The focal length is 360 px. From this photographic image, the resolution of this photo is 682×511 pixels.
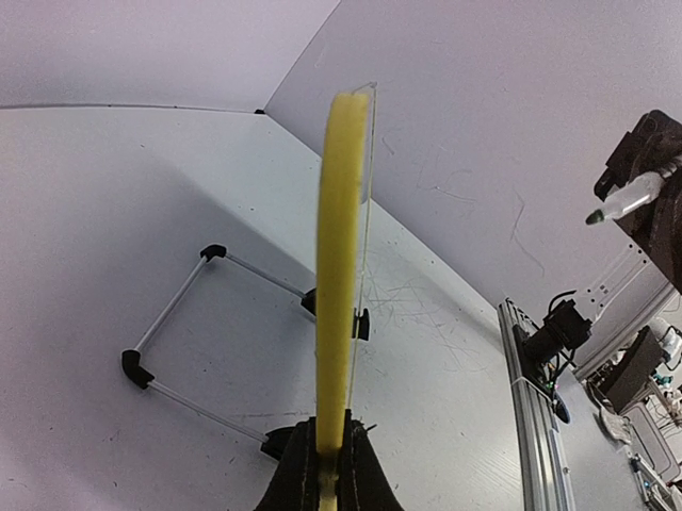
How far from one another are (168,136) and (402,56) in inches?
21.21

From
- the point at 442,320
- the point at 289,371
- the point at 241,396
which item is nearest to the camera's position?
the point at 241,396

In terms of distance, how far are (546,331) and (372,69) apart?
65.3 centimetres

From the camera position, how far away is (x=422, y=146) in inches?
30.02

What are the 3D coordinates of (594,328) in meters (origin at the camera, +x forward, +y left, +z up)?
(0.738, -0.662, -0.200)

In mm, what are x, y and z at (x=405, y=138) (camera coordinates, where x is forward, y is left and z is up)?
(770, -163, 245)

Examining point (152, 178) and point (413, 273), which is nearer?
point (152, 178)

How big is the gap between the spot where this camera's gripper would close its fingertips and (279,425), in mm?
155

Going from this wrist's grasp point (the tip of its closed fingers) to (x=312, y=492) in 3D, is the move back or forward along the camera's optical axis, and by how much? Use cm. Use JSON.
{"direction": "back", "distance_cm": 2.6}

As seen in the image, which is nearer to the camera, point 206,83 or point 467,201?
point 206,83

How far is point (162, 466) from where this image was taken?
0.516 feet

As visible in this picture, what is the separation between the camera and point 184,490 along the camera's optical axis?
6.06 inches

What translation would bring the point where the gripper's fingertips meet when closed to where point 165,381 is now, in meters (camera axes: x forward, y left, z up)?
(0.107, 0.104, -0.031)

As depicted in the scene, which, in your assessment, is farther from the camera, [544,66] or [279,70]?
[279,70]

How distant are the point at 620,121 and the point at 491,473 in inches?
29.75

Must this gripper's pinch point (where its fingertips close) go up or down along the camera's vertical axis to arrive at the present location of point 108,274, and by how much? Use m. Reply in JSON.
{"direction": "up", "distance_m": 0.034}

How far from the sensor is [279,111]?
32.72 inches

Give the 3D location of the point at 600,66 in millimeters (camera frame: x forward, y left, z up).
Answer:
(576, -591, 402)

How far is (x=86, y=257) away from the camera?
0.227 metres

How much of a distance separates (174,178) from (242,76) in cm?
39.9

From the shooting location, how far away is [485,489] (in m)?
0.284

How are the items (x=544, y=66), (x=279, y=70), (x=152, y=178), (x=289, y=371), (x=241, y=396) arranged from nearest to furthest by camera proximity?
1. (x=241, y=396)
2. (x=289, y=371)
3. (x=152, y=178)
4. (x=544, y=66)
5. (x=279, y=70)

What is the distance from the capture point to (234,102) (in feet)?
2.381

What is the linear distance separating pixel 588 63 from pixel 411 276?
24.54 inches

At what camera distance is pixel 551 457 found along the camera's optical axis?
1.242 ft

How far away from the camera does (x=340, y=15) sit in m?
0.722

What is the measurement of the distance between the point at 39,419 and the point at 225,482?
10.8 cm
